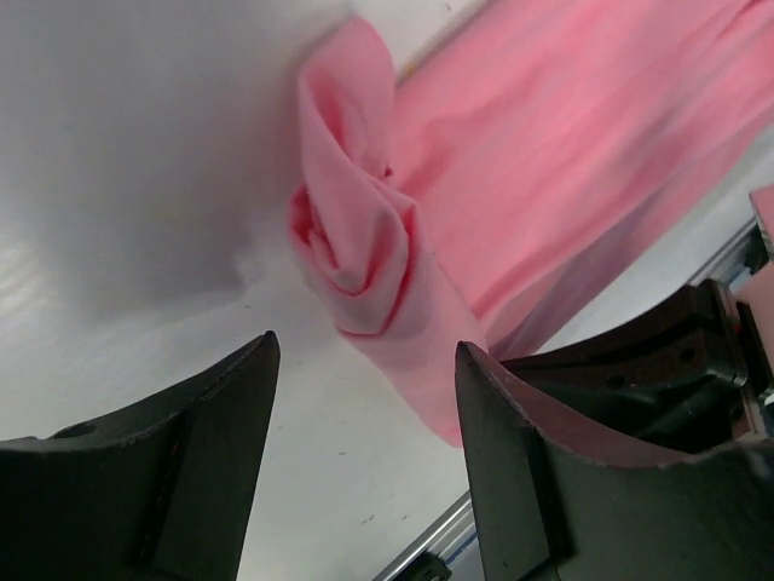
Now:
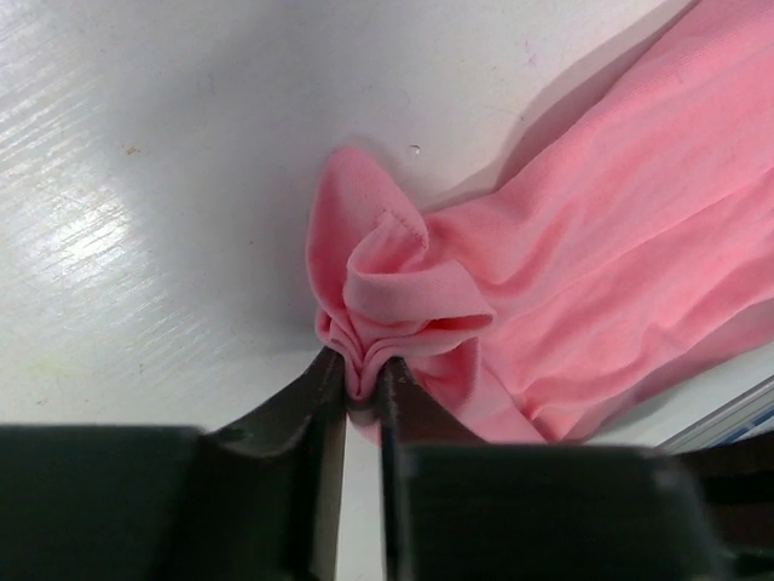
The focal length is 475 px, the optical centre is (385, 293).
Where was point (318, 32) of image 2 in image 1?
out of view
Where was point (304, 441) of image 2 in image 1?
on the gripper
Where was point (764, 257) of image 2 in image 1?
[686, 133]
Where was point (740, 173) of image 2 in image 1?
[664, 49]
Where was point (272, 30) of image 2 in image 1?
out of view
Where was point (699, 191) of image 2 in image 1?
[638, 64]
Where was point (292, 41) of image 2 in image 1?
out of view
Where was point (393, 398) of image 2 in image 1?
on the gripper
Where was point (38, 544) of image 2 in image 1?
on the gripper
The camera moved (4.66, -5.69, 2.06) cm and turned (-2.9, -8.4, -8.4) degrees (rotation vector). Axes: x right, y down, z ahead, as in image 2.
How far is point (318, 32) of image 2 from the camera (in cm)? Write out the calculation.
Same point in image 1: out of view, so can't triangulate
Estimated depth ~ 9.5 cm
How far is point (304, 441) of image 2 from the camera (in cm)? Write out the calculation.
Same point in image 1: it moves with the camera, so can't triangulate
Estimated depth ~ 7.3 cm
